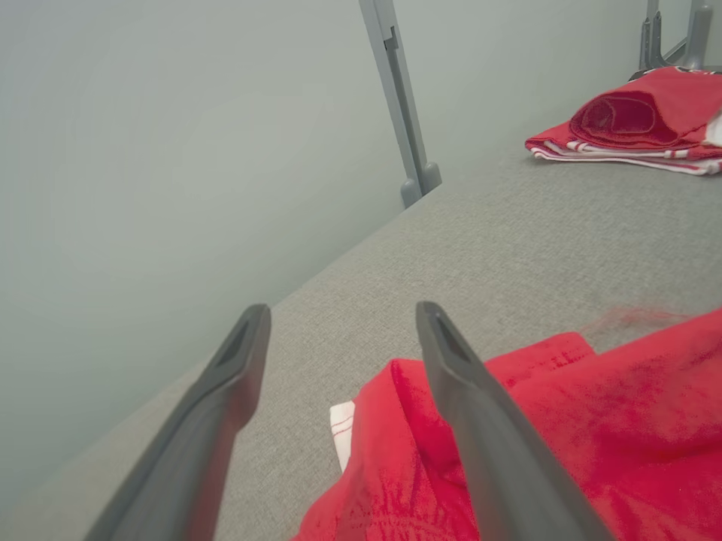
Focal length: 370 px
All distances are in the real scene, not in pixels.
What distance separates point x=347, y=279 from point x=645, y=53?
Approximately 54.6 inches
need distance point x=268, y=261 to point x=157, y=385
Approximately 11.3 inches
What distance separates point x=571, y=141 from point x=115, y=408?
Approximately 29.5 inches
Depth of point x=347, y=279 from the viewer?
Approximately 14.1 inches
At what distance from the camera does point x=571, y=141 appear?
Approximately 15.2 inches
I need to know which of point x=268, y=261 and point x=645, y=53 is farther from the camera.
Point x=645, y=53
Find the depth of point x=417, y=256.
Approximately 13.5 inches
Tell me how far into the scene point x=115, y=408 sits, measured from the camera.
Approximately 23.1 inches
